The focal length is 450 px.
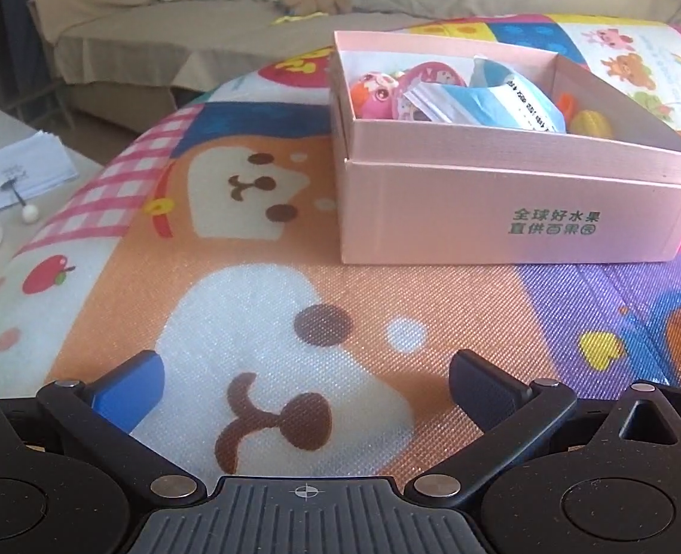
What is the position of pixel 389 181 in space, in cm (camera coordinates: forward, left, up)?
(17.6, -2.0, 3.8)

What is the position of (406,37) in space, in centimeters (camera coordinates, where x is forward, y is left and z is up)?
(30.6, -5.4, 18.1)

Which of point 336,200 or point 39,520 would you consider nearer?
point 39,520

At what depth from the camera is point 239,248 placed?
0.212m

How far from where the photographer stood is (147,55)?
45.11 inches

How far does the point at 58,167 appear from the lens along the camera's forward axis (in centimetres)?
51.2

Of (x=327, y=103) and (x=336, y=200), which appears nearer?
(x=336, y=200)

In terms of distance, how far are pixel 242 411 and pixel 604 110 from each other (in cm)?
28.7

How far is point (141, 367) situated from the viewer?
121 millimetres

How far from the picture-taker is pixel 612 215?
19.1cm

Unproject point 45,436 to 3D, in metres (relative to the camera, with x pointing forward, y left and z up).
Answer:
(0.079, 0.064, -0.037)

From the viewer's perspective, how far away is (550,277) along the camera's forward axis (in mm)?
205

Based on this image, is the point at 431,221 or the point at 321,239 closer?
the point at 431,221

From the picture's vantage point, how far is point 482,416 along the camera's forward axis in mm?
117

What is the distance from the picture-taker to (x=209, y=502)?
5.8 cm

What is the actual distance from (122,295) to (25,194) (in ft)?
1.373

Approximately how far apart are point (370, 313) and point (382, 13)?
4.418ft

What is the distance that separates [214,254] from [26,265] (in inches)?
4.59

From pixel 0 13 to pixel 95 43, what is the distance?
0.791 m

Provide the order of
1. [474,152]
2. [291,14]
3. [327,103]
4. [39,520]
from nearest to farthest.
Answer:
[39,520] → [474,152] → [327,103] → [291,14]

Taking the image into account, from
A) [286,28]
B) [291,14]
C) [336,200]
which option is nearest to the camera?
[336,200]

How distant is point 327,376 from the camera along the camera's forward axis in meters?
0.160

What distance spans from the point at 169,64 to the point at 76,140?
66.3cm
